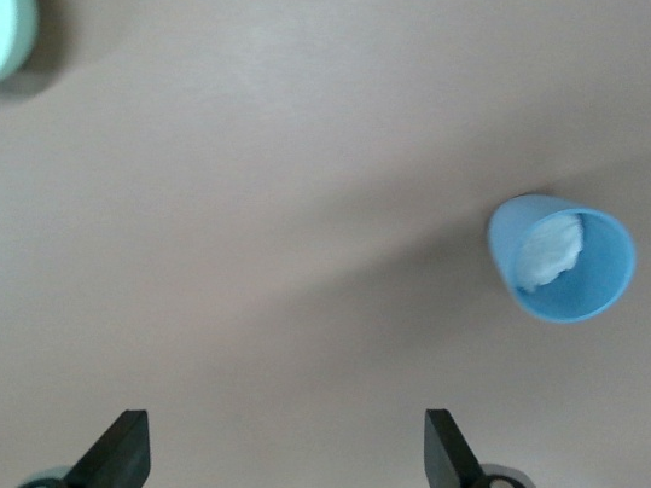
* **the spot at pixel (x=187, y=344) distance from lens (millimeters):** 459
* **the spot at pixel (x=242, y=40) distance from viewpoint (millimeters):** 370
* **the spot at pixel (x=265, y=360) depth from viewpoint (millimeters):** 457
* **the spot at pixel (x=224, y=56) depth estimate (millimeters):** 375
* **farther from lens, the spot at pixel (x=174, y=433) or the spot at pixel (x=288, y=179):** spot at pixel (x=174, y=433)
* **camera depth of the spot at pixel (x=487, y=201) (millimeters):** 394
